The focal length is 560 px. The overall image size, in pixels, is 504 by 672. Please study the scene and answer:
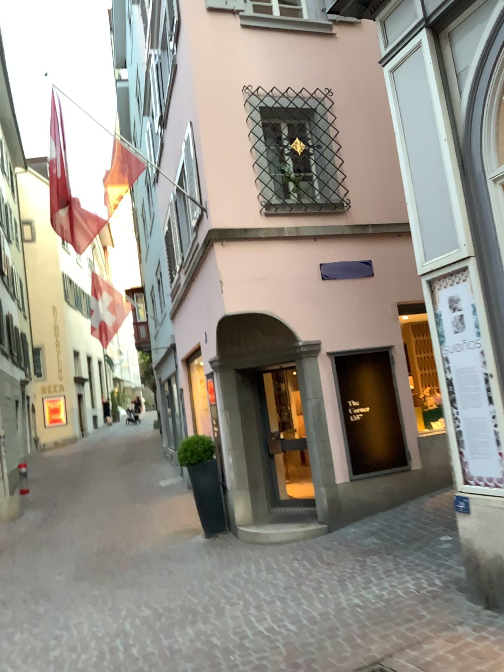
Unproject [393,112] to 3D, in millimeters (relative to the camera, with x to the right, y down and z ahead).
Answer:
(1118, -1688, 4406)

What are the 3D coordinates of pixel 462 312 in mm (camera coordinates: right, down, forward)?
(1468, -114, 3916)

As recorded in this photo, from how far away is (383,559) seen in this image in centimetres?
494

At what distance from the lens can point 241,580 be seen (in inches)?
196

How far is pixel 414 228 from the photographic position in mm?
4188

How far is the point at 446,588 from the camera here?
4.14 meters

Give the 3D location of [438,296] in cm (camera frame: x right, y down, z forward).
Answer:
(136, -23, 409)

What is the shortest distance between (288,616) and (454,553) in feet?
5.29

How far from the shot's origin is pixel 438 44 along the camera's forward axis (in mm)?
4008

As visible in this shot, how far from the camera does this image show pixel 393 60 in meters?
4.34

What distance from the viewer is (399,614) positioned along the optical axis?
12.6 feet

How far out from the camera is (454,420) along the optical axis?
157 inches

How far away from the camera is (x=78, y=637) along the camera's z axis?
4.32 meters

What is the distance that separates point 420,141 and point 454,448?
2246 millimetres
